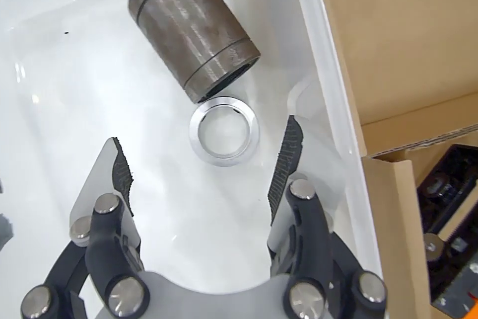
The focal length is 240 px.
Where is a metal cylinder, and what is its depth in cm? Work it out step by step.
Position in the image: (174, 5)
Edges: (155, 50), (223, 1)
Span in pixels = √((223 − 155)² + (50 − 1)²) = 84 px
Actual span ≈ 4.7 cm
Depth = focal length × actual span ÷ span in pixels = 240 × 4.7 ÷ 84 = 13.4 cm
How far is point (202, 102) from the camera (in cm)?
17.6
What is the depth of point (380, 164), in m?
0.122
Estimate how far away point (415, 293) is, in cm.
11.8
